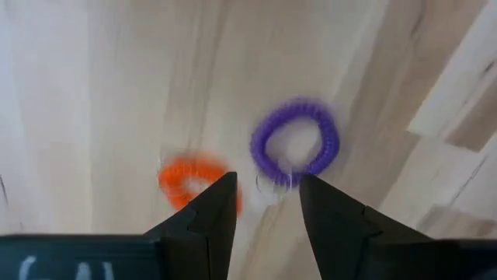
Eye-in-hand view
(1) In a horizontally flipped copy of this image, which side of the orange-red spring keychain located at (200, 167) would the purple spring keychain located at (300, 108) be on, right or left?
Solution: left
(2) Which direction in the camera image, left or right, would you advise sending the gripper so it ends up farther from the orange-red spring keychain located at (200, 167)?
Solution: right
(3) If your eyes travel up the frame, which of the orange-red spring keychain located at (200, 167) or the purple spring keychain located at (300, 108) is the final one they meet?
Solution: the purple spring keychain
